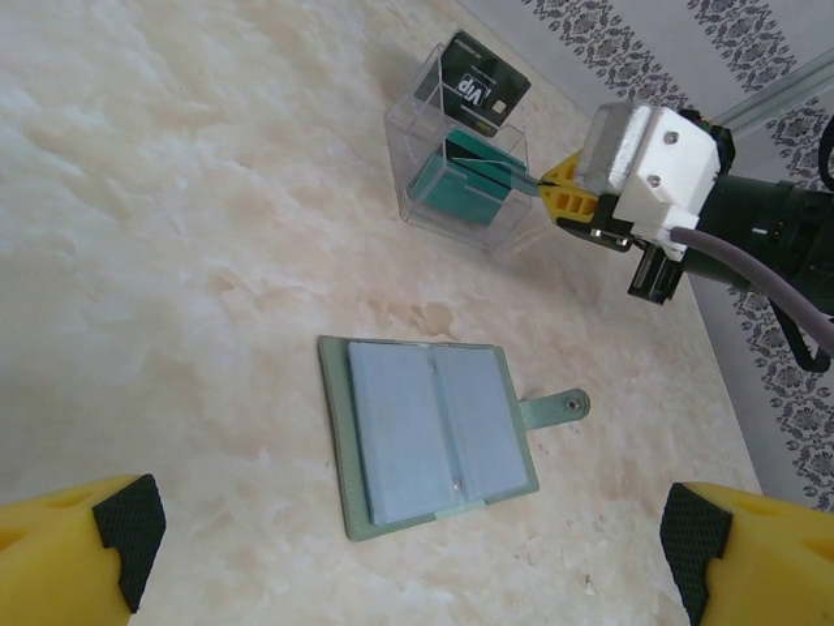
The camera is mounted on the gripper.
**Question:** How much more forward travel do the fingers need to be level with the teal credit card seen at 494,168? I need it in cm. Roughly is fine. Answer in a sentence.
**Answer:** Counting only the direction the gripper points, the teal credit card seen at 494,168 is ahead of the jaw tips by 31 cm.

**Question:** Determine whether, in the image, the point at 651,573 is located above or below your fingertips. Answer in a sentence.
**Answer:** In the image, the point at 651,573 is below the fingertips.

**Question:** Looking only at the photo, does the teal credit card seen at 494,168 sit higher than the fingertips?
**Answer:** Yes.

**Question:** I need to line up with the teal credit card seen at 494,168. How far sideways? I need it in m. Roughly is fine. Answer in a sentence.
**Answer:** Measured left/right from the fingertips, the teal credit card seen at 494,168 sits 0.06 m right.

